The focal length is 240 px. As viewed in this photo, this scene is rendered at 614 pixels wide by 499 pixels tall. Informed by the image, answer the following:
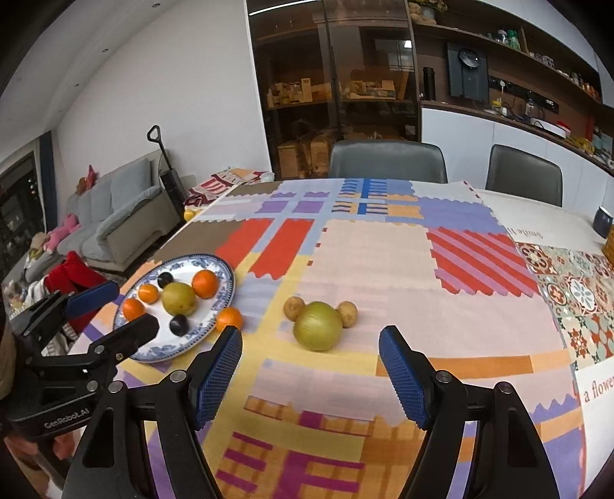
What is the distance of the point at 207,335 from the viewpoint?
0.847ft

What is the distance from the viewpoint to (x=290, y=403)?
191 millimetres

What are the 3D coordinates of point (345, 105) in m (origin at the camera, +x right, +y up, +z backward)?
(0.186, 0.842, -1.041)

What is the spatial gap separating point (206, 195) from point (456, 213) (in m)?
1.336

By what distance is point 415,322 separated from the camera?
245 mm

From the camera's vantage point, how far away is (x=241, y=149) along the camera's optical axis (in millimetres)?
1571

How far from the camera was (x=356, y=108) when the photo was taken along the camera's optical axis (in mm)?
1054

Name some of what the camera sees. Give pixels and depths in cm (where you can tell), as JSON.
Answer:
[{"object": "patchwork cloth", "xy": [375, 261], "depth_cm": 33.9}, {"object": "blue-and-white plate", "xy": [226, 274], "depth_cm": 33.2}, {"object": "sofa", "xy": [115, 215], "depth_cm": 129.8}, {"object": "small brown fruit", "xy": [293, 307]}, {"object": "big green pear", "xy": [317, 326], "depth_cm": 21.5}]

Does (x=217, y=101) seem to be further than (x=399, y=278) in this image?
Yes

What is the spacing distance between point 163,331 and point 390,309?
0.294m

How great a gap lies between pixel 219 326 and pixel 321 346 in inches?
4.62

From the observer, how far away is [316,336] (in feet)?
0.700

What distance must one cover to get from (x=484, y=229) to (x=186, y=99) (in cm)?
206.6

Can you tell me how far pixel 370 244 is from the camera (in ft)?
1.226

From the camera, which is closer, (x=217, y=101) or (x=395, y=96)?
(x=395, y=96)

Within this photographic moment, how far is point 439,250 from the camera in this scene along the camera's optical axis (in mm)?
341

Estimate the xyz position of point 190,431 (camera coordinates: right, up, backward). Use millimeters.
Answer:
(-35, -49, -50)

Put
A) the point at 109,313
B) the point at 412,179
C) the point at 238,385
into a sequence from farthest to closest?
the point at 412,179
the point at 109,313
the point at 238,385
